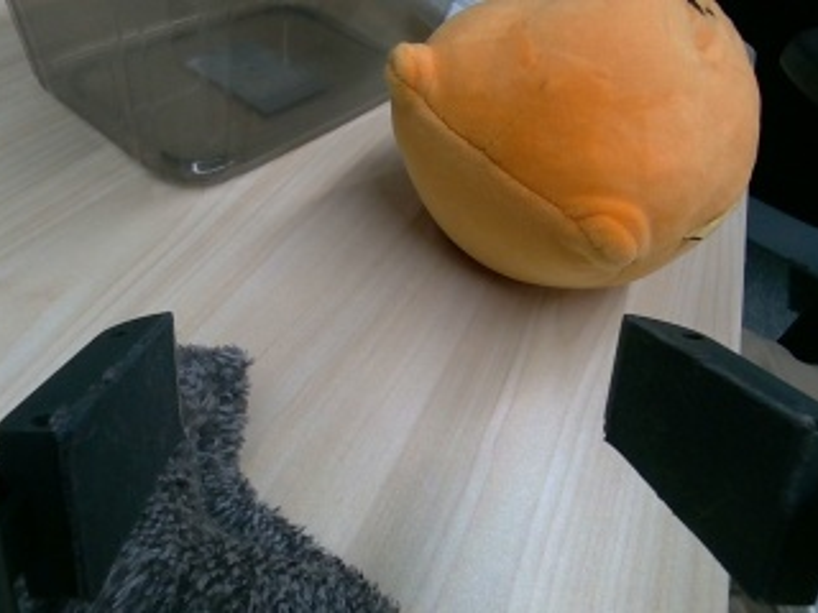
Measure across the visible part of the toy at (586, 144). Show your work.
True size ≈ 12.5 cm
Endpoints: (400, 144), (757, 144)
Apparent size = 757 - 400 = 357 px
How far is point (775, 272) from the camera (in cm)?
136.8
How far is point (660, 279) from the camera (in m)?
0.254
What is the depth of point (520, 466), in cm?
18.2
